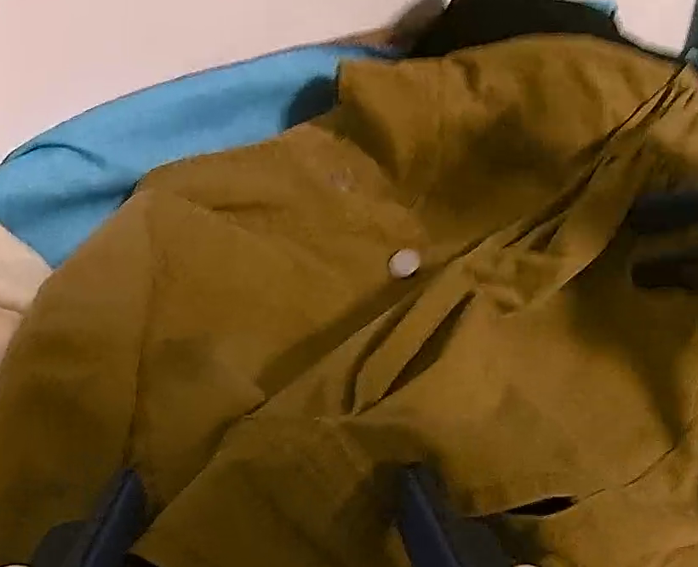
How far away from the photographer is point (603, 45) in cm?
26.2

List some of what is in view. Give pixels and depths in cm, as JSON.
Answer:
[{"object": "olive coat", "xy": [435, 313], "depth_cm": 19.0}, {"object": "black garment", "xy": [503, 7], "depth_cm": 26.1}, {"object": "blue sheet", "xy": [111, 160], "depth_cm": 23.9}]

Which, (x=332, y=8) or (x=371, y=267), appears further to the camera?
(x=332, y=8)

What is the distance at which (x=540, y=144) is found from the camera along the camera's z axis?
24.5cm

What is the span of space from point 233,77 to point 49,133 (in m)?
0.102

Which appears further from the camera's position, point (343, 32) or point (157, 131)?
point (343, 32)

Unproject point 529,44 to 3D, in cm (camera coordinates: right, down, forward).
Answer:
(10.5, -13.4, 25.9)

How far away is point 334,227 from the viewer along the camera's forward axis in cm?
22.1

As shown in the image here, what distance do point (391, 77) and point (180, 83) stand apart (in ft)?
0.359

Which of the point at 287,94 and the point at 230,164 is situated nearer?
the point at 230,164

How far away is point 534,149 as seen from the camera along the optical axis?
24.5cm

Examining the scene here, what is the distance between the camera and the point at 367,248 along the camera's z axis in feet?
0.716

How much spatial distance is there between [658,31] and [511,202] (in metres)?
0.599

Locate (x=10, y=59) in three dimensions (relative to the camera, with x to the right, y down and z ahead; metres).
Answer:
(-0.147, -0.108, 0.185)

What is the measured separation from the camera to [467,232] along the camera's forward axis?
23.0 centimetres

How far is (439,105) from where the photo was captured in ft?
0.819

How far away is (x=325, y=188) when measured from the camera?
0.757 feet

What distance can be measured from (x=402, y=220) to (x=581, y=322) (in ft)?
0.294
